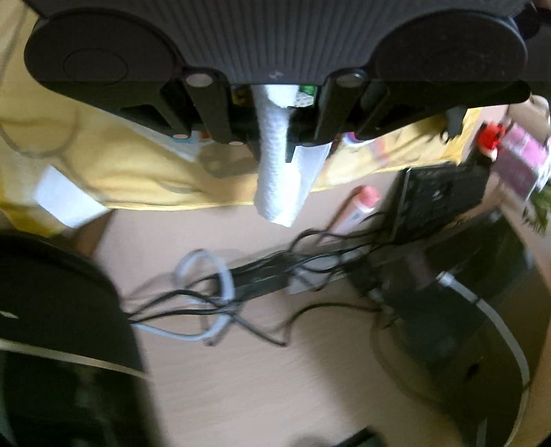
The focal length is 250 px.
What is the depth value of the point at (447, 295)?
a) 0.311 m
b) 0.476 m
a)

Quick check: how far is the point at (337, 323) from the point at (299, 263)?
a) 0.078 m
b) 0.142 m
b)

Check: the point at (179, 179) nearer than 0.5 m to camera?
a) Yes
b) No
a)

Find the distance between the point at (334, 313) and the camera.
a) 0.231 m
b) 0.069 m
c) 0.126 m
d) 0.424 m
d)

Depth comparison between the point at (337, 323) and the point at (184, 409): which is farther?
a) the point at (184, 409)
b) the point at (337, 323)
b)

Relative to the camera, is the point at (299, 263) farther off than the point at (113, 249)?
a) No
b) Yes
b)

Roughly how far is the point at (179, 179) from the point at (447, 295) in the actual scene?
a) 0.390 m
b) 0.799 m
a)

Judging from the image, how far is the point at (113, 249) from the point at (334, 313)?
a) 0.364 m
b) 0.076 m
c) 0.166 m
a)

